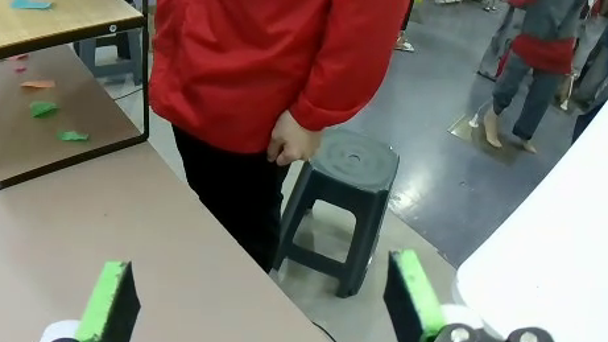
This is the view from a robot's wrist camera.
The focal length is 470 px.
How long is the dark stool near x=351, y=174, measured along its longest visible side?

Roughly 0.42m.

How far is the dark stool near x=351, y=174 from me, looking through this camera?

About 1.27m from the camera.

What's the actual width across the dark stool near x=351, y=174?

That'd be about 0.27m.

